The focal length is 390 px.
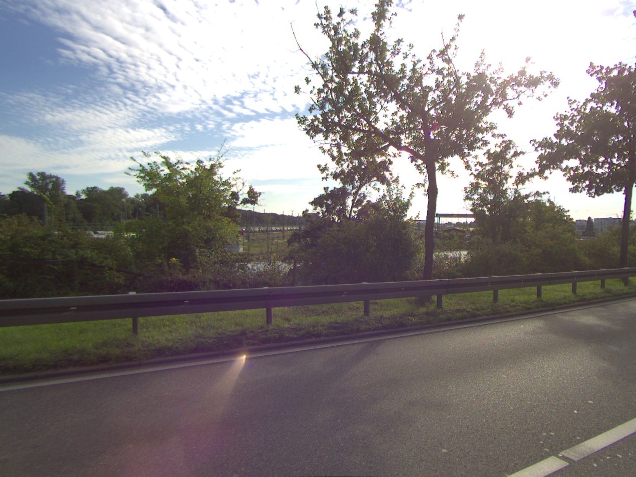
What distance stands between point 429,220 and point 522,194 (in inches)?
544

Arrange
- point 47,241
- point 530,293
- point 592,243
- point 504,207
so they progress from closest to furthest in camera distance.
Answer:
point 47,241 → point 530,293 → point 504,207 → point 592,243

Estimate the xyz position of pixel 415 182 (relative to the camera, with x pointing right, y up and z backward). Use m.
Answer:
(2.92, 1.63, -11.63)

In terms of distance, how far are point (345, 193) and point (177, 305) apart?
46.9 feet

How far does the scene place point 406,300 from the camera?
890 centimetres

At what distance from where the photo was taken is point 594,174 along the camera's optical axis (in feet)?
48.3

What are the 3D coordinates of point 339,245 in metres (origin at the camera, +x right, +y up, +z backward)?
(0.74, -0.22, -13.02)

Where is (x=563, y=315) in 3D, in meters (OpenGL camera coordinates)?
(5.27, -1.59, -8.11)

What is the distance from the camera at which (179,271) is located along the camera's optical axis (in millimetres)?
10146

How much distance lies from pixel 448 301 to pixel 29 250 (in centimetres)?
896

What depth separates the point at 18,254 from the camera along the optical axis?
27.3 ft

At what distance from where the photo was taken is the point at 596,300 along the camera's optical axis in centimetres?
1026

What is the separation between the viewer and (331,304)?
8249 mm

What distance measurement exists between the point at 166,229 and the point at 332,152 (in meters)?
5.19

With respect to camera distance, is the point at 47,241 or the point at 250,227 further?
the point at 250,227

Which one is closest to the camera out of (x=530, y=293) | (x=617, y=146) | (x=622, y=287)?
(x=530, y=293)

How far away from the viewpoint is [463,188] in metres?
21.1

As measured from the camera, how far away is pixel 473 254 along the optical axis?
1484cm

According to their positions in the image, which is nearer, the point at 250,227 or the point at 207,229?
the point at 207,229

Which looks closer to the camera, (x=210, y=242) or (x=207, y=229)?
(x=207, y=229)

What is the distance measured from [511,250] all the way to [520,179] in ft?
15.7

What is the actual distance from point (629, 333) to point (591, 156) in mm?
11740

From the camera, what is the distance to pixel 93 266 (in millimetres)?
8964
